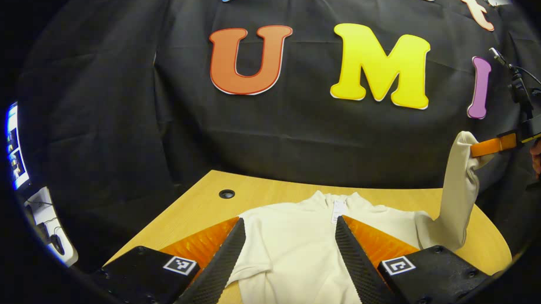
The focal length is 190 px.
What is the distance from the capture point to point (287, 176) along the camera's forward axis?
675 mm

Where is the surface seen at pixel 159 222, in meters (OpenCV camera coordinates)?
(-0.308, 0.217, 0.414)

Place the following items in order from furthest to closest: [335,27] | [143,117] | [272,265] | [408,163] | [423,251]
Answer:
[143,117], [408,163], [335,27], [272,265], [423,251]

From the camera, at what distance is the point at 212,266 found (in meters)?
0.08

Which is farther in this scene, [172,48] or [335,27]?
[172,48]

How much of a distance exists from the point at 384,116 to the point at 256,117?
0.42 m

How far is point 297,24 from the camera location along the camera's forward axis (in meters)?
0.46

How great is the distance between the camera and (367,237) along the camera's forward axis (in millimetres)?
101

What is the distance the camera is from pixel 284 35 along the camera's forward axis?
0.49 m

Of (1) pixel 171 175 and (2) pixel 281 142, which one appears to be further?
(1) pixel 171 175

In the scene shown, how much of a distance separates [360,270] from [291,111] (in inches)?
21.65

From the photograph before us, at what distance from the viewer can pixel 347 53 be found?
0.46 meters

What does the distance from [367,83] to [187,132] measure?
0.68 m

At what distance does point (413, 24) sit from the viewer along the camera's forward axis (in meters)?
0.34

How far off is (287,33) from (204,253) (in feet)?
2.08

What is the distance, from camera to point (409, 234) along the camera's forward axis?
32.3 centimetres

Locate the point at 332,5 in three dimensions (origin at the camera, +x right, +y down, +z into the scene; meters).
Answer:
(0.180, -0.539, 0.405)

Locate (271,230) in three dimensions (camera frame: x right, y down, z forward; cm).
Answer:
(-0.1, 21.2, 41.4)

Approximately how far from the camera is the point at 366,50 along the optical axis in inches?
17.17

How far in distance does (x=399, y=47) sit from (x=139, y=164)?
1086mm

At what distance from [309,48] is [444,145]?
0.62m

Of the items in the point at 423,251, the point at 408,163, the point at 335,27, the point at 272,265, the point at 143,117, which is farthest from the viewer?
the point at 143,117

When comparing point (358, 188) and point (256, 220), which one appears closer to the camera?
point (256, 220)
